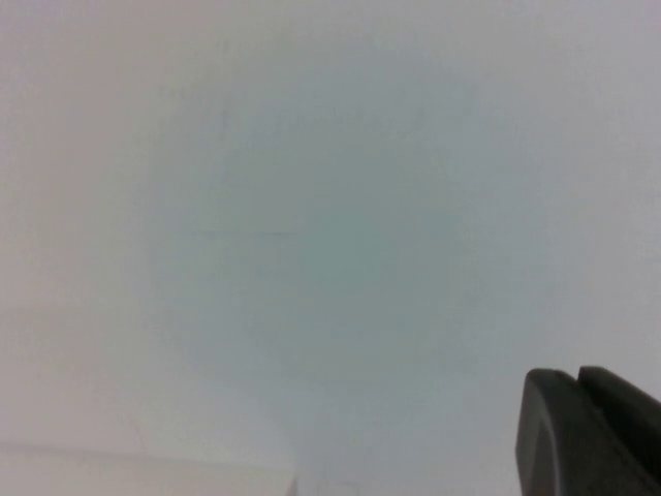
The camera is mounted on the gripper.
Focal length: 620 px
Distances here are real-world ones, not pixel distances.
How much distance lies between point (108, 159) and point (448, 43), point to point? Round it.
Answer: about 30 cm
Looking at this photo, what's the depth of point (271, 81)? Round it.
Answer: about 51 cm
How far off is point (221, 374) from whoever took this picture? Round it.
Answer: about 58 cm
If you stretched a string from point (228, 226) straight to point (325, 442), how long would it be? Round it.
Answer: about 22 cm
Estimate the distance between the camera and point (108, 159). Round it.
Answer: about 55 cm
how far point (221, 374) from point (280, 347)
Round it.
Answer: about 6 cm
